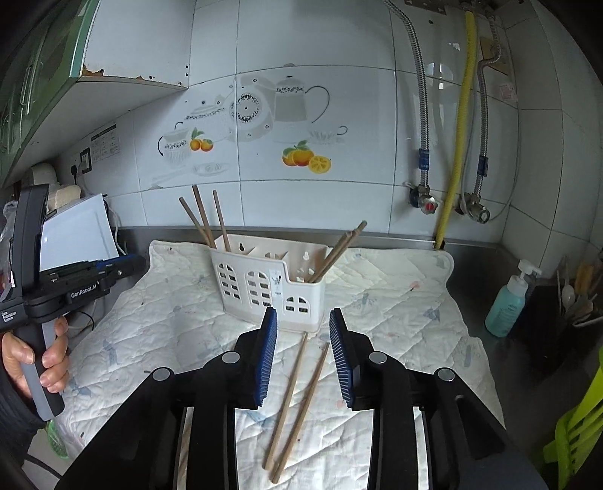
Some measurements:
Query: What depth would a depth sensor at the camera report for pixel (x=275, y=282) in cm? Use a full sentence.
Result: The distance between the lens and pixel (x=275, y=282) is 35.1 cm.
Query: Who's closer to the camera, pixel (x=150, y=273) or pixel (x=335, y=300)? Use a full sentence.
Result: The nearer to the camera, of pixel (x=150, y=273) and pixel (x=335, y=300), is pixel (x=335, y=300).
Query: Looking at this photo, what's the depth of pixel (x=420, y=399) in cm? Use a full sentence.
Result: The distance from the camera to pixel (x=420, y=399) is 6.1 cm.
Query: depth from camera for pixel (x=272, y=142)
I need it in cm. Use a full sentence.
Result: The camera is separated from pixel (x=272, y=142) by 44.0 cm.
